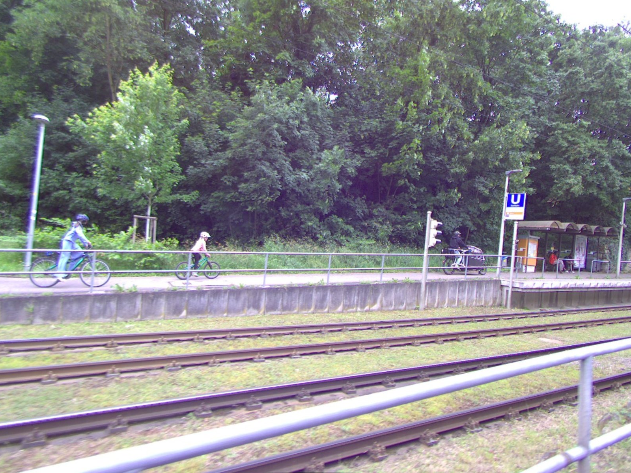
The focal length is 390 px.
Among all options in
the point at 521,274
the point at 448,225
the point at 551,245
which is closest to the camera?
the point at 521,274

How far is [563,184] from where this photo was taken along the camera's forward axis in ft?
69.5

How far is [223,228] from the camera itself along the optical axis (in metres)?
17.4

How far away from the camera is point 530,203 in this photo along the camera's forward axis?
25879mm

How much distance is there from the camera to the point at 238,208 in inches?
666

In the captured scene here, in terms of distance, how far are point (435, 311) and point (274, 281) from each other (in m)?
5.19

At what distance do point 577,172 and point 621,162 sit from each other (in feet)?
14.6

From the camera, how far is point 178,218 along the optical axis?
19.5 m

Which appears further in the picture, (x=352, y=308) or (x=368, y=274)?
(x=368, y=274)

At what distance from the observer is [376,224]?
18786mm

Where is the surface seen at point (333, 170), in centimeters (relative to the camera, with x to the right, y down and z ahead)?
(71, -256, 1559)

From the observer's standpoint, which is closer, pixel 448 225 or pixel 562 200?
pixel 448 225

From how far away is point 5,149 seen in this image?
21.2 m

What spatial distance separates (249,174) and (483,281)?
976 cm

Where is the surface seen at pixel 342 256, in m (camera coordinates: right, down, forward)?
(1.10, 0.80, 15.70)

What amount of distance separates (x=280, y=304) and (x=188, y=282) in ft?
8.08

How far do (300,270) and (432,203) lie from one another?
1276 cm

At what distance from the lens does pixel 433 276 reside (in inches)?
538

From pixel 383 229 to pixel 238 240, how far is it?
6753 millimetres

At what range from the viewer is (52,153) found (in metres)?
19.5

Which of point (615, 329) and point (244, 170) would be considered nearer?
point (615, 329)

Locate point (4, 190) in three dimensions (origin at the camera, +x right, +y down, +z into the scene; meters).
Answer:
(-17.61, -2.49, 21.95)

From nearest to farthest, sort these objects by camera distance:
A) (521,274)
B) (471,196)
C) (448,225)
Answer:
(521,274)
(448,225)
(471,196)
